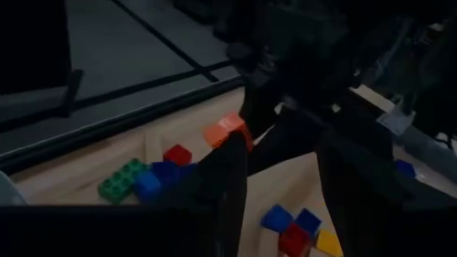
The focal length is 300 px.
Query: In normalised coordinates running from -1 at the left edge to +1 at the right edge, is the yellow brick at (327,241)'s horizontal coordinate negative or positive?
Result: Positive.
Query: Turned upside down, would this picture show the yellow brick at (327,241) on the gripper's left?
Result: Yes.
